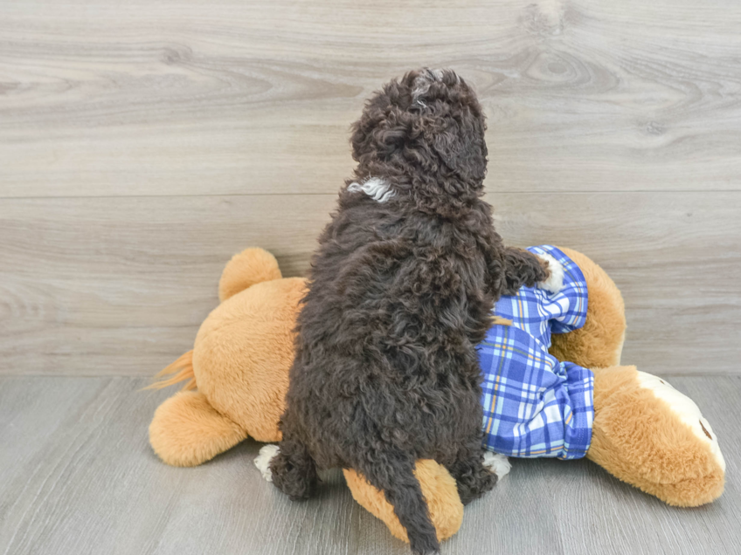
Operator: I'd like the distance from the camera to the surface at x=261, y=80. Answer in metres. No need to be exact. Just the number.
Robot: 0.63
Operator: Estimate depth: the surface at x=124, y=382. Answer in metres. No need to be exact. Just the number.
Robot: 0.74
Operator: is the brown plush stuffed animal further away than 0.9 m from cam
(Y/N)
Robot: N
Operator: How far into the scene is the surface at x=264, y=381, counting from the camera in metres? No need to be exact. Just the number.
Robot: 0.60
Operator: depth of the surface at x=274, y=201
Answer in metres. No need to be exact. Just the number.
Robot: 0.67
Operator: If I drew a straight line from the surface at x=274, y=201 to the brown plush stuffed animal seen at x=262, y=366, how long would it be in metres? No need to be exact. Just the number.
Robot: 0.16
